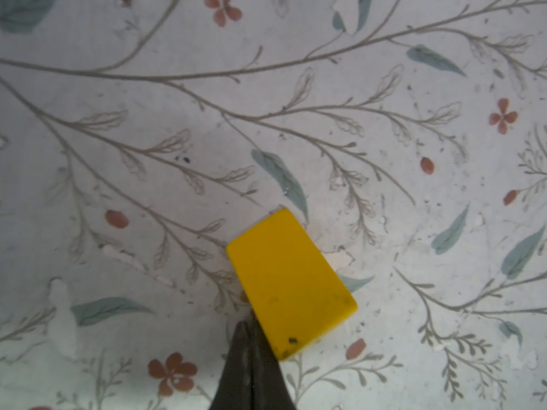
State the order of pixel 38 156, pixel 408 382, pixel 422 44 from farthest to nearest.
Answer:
pixel 408 382 → pixel 422 44 → pixel 38 156

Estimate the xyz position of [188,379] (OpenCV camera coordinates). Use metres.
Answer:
(-0.036, 0.069, 0.096)

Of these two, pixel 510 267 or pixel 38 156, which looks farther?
pixel 510 267

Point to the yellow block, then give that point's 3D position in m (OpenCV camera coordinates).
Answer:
[290, 280], at (0.005, 0.024, 0.081)

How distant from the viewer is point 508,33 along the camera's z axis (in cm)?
10.8

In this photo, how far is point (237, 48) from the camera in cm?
8.2

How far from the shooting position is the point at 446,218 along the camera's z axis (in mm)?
115

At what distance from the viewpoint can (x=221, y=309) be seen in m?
0.09

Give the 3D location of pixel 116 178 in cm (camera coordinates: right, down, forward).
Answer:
(-5.6, -0.9, 7.8)

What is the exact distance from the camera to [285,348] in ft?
0.23

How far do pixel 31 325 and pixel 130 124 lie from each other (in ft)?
0.26

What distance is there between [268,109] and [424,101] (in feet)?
0.22

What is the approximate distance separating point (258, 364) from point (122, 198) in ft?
0.23

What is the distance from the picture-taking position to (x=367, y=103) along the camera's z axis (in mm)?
97

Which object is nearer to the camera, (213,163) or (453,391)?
(213,163)

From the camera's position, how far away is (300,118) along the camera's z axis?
91 mm

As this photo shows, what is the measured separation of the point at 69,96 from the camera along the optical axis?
0.233ft

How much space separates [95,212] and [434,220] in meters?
0.14
